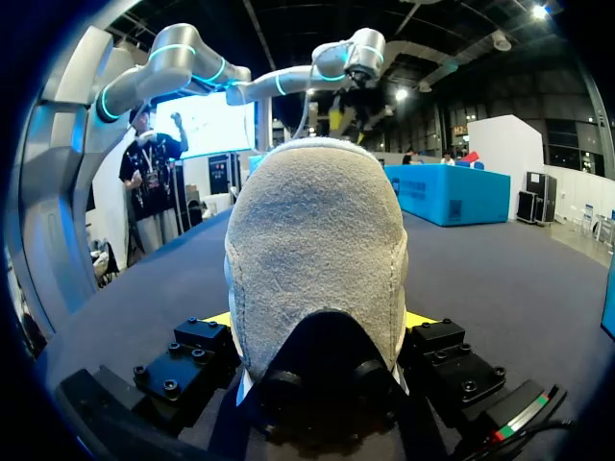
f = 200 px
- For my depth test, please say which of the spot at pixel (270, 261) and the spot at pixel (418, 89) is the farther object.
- The spot at pixel (418, 89)
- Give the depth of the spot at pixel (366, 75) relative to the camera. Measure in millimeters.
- 375 mm
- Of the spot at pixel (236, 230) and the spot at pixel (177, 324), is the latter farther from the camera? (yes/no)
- Yes
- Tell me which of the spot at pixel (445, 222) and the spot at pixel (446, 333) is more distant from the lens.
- The spot at pixel (445, 222)
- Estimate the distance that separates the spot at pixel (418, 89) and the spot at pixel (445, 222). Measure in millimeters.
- 6459 mm
